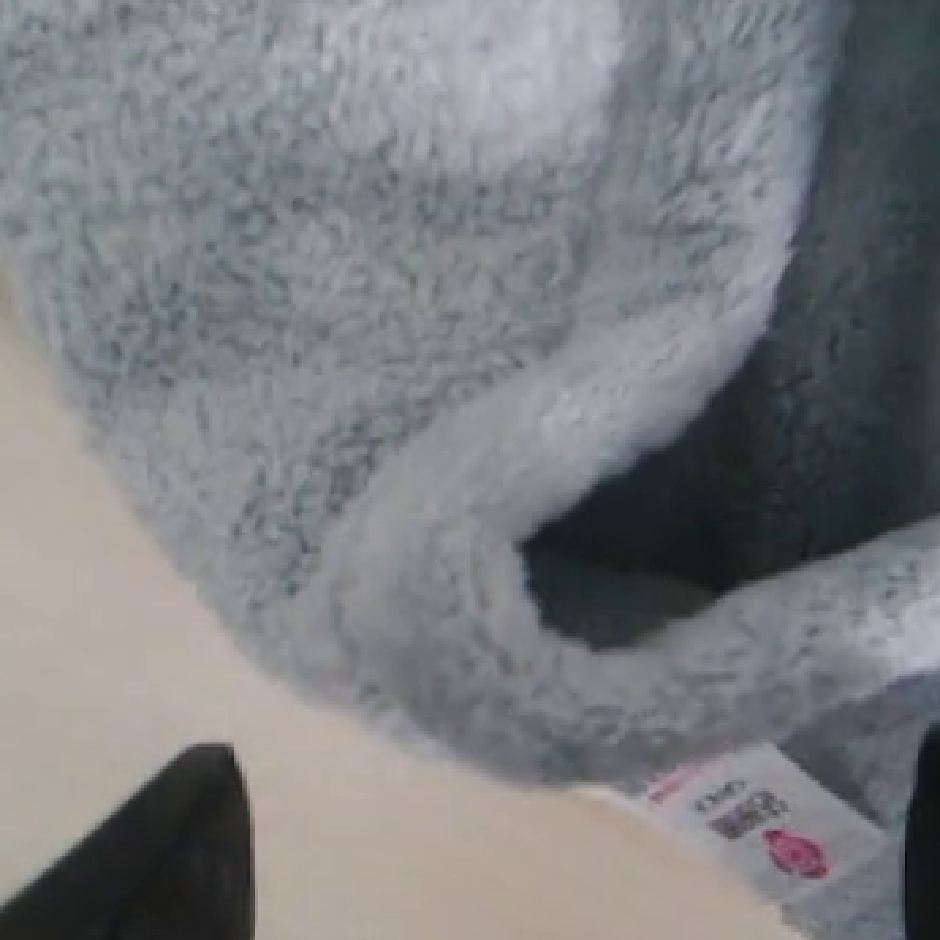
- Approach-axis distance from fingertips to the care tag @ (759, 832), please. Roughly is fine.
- 5 cm.
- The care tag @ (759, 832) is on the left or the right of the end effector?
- Right.
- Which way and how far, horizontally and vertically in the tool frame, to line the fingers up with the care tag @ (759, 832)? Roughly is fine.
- 3 cm to the right and 4 cm down.
